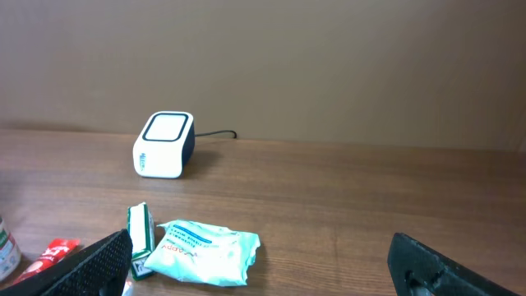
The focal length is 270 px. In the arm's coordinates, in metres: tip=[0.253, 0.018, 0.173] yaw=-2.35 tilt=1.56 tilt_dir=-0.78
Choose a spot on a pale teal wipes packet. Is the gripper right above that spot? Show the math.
Pale teal wipes packet: at (203, 253)
Going straight down, the gripper lands: below the image
Gap right in the image ≈ -0.061 m
Gap up in the image ≈ 0.140 m
Image right, in the arm's axes = (cos(yaw), sin(yaw)) = (cos(-2.35), sin(-2.35)) = (-0.703, -0.711)
Image up, in the arm's axes = (-sin(yaw), cos(yaw)) = (0.711, -0.703)
Move = gap right × image right + gap up × image up = -0.061 × (-0.703, -0.711) + 0.140 × (0.711, -0.703) = (0.142, -0.055) m
New position = tip + move = (0.253, 0.018) + (0.142, -0.055) = (0.395, -0.037) m
Distance to move = √(0.142² + (-0.055)²) = 0.152 m
Lined up (within 0.02 m)? 0.152 ≥ 0.02, so no
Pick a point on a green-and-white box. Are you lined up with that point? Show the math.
Green-and-white box: at (140, 215)
Going straight down, the gripper lands: below the image
Gap right in the image ≈ -0.152 m
Gap up in the image ≈ 0.196 m
Image right, in the arm's axes = (cos(yaw), sin(yaw)) = (cos(-2.35), sin(-2.35)) = (-0.703, -0.711)
Image up, in the arm's axes = (-sin(yaw), cos(yaw)) = (0.711, -0.703)
Move = gap right × image right + gap up × image up = -0.152 × (-0.703, -0.711) + 0.196 × (0.711, -0.703) = (0.246, -0.030) m
New position = tip + move = (0.253, 0.018) + (0.246, -0.030) = (0.499, -0.012) m
Distance to move = √(0.246² + (-0.030)²) = 0.248 m
Lined up (within 0.02 m)? 0.248 ≥ 0.02, so no
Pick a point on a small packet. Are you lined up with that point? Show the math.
Small packet: at (61, 247)
Going straight down, the gripper lands: below the image
Gap right in the image ≈ -0.237 m
Gap up in the image ≈ 0.162 m
Image right, in the arm's axes = (cos(yaw), sin(yaw)) = (cos(-2.35), sin(-2.35)) = (-0.703, -0.711)
Image up, in the arm's axes = (-sin(yaw), cos(yaw)) = (0.711, -0.703)
Move = gap right × image right + gap up × image up = -0.237 × (-0.703, -0.711) + 0.162 × (0.711, -0.703) = (0.282, 0.055) m
New position = tip + move = (0.253, 0.018) + (0.282, 0.055) = (0.535, 0.073) m
Distance to move = √(0.282² + 0.055²) = 0.287 m
Lined up (within 0.02 m)? 0.287 ≥ 0.02, so no
